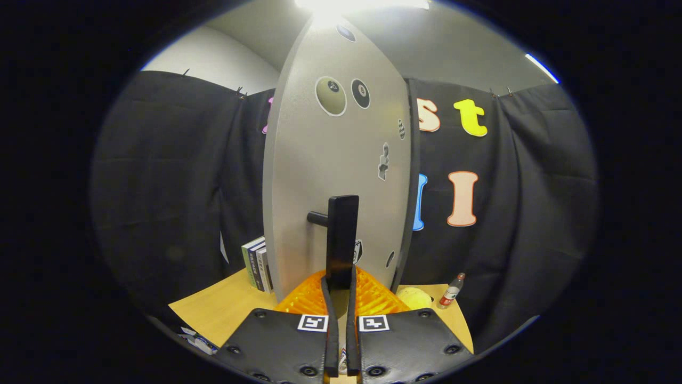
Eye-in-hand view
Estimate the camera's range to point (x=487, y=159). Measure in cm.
It's about 70.3 centimetres away.
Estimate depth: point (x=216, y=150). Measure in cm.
That's 76.4 centimetres.
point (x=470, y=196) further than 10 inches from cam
yes
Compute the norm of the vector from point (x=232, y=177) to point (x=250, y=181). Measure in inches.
About 5.0 inches apart.
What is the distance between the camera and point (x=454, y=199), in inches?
About 30.6 inches.
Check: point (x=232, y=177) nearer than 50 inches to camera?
yes
